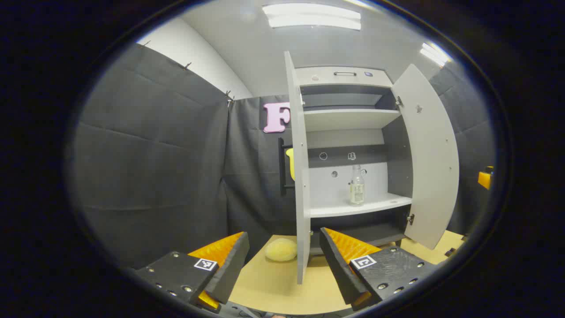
Tell me if the cabinet at (348,119) is beyond 40 cm from the camera. -> yes
depth of the surface at (274,219)
A rough figure will do. Tell me briefly. -> Roughly 101 cm from the viewpoint.
From the camera's point of view, which is nearer: the surface at (392,170) or the surface at (254,94)? Tell me briefly. -> The surface at (392,170) is closest.
I'm wondering how far the cabinet at (348,119) is from the surface at (230,217). A rough figure will do. Tell me briefly. -> Best guess: 115 cm.
Judging from the image, how far is the surface at (274,219) from the surface at (254,94)? A rough figure will do. Tell me briefly. -> Somewhere around 334 cm.
